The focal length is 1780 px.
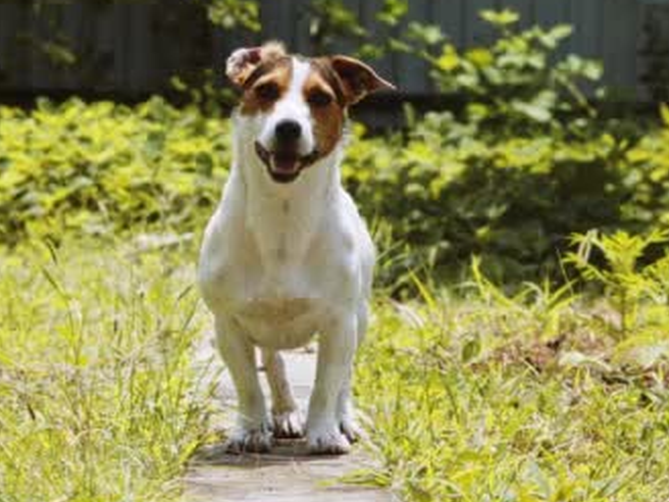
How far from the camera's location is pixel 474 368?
196 inches

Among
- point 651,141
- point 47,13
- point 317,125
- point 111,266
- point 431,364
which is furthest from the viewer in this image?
point 47,13

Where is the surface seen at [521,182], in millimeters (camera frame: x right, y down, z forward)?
(805, -295, 7704)

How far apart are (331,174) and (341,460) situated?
0.65m

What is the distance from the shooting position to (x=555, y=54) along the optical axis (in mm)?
11099

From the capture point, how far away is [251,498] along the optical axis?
3.49 metres

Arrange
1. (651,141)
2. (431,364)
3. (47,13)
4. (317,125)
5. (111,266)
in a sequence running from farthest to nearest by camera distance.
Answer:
(47,13) → (651,141) → (111,266) → (431,364) → (317,125)

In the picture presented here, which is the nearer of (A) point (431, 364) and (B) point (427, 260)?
(A) point (431, 364)

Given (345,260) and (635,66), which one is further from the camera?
(635,66)

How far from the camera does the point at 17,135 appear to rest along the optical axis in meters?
8.23

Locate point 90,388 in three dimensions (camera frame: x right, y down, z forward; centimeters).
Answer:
(-56, 32, 406)

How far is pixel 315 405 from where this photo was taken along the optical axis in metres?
4.01

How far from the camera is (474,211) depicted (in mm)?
7532

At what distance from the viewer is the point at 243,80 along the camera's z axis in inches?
157

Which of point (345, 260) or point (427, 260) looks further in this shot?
point (427, 260)

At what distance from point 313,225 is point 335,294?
0.16 metres

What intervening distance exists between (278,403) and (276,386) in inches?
1.9

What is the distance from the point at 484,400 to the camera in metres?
4.25

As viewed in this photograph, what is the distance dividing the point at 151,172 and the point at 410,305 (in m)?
1.99

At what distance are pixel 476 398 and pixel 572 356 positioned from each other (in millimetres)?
287

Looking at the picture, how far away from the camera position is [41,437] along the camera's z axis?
12.2 ft

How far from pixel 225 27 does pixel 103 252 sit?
3.37m

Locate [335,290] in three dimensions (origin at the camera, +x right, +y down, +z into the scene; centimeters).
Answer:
(0, 9, 402)
